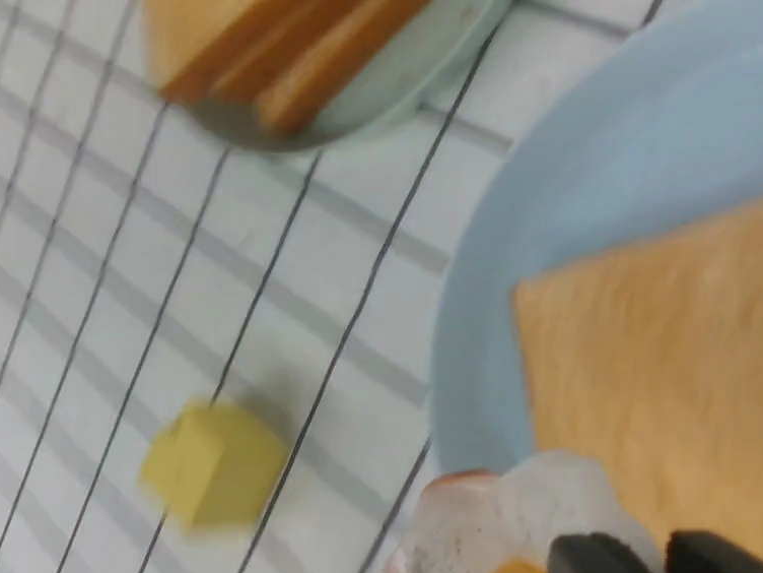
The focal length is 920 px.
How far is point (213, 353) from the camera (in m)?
0.372
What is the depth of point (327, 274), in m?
0.333
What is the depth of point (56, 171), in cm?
46.1
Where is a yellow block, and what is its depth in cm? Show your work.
Position in the image: (211, 465)
Opposite edges: (183, 525), (241, 409)
Size in pixels = √((241 − 183)² + (525 − 409)²) = 130 px
Actual size ≈ 5.0 cm
Distance = focal length × actual size / size in pixels = 920 × 5.0 / 130 = 35.4 cm
